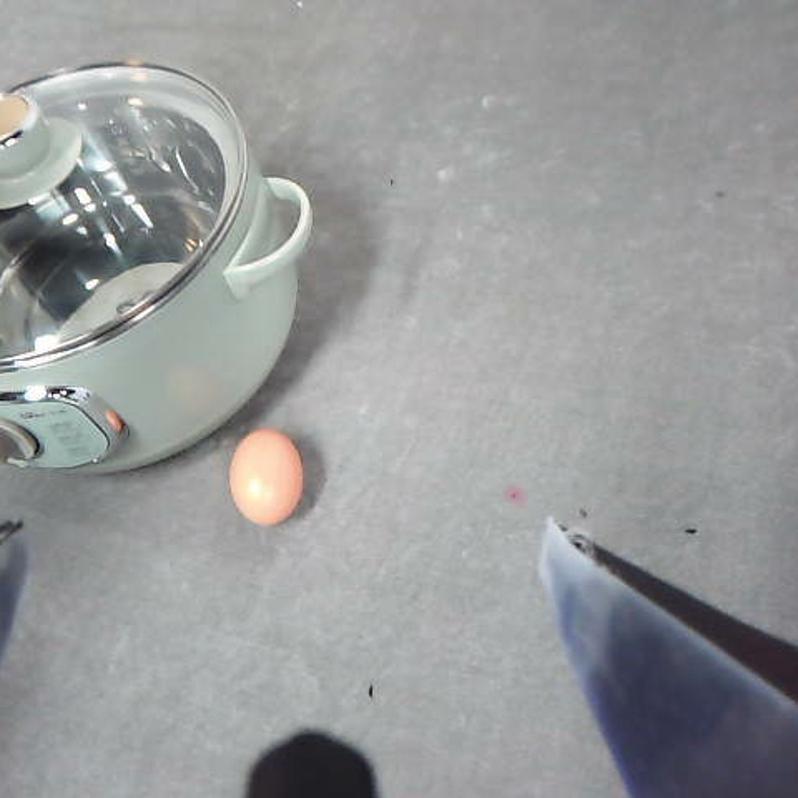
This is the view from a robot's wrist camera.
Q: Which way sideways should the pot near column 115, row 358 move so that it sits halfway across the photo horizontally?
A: right
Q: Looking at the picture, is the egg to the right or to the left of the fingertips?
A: left
